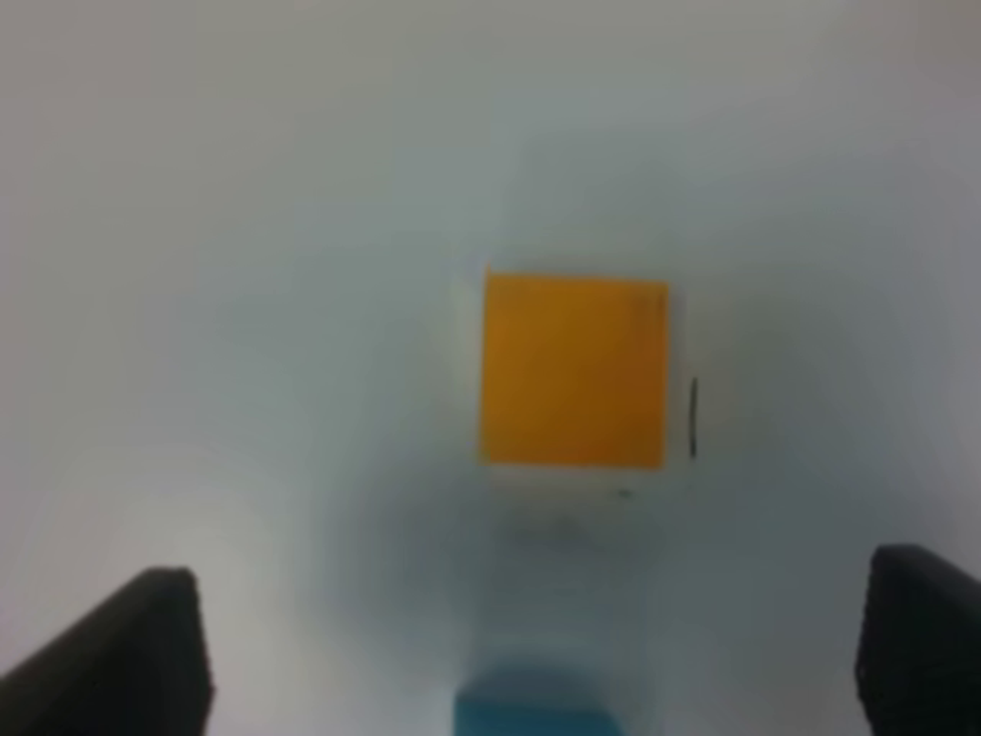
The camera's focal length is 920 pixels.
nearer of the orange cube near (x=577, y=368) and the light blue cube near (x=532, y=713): orange cube
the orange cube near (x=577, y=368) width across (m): 0.04
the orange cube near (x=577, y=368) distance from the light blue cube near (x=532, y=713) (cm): 9
